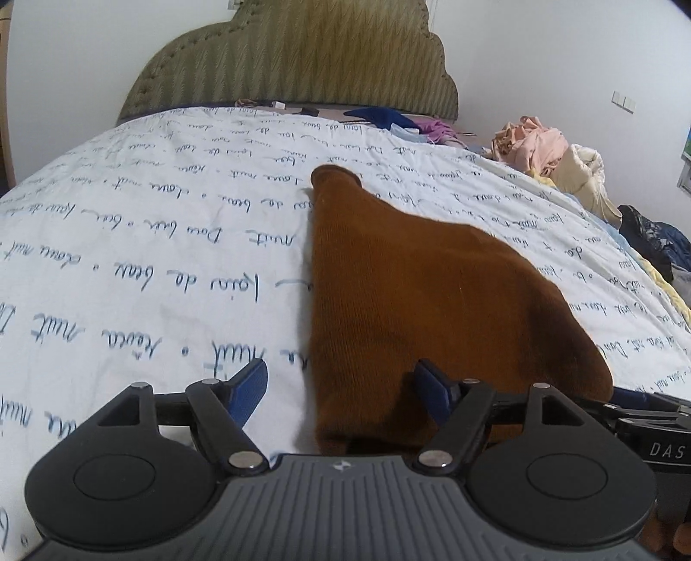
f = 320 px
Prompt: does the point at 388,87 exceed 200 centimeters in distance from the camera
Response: no

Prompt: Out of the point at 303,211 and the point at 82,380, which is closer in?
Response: The point at 82,380 is the nearer one.

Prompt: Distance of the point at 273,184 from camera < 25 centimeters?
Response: no

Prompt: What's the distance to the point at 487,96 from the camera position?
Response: 188 centimeters from the camera.

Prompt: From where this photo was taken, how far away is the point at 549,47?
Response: Looks like 140 centimeters.

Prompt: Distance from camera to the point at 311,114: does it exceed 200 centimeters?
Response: no

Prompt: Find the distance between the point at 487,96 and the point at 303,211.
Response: The distance is about 230 centimeters.

